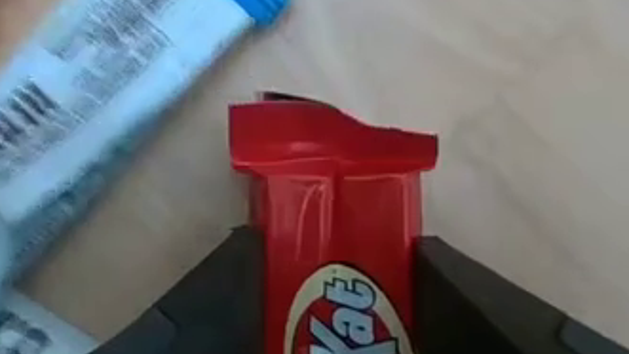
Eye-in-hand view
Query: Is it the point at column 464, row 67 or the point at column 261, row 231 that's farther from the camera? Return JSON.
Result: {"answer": "point at column 464, row 67"}
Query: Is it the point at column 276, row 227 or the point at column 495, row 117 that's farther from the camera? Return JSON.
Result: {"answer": "point at column 495, row 117"}
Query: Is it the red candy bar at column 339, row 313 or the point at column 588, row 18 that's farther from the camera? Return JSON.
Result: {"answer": "point at column 588, row 18"}
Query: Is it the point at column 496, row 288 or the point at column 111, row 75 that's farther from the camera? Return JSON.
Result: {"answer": "point at column 111, row 75"}
